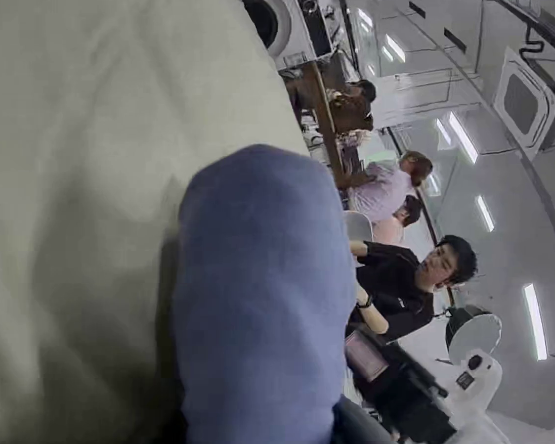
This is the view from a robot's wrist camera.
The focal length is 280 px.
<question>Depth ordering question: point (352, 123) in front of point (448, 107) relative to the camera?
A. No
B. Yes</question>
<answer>B. Yes</answer>
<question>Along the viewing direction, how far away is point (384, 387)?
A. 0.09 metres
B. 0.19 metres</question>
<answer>B. 0.19 metres</answer>
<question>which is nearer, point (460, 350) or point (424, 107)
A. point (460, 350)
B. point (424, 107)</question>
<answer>A. point (460, 350)</answer>
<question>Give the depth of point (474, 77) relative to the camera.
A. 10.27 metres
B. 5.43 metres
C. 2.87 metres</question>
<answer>B. 5.43 metres</answer>
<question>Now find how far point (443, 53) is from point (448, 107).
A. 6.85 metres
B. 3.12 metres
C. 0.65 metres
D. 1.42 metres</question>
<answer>D. 1.42 metres</answer>
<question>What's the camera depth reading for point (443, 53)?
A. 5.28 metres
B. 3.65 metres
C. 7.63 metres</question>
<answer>A. 5.28 metres</answer>
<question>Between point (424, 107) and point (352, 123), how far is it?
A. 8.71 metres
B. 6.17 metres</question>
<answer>B. 6.17 metres</answer>
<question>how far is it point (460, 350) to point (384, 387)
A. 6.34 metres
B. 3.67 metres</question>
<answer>B. 3.67 metres</answer>
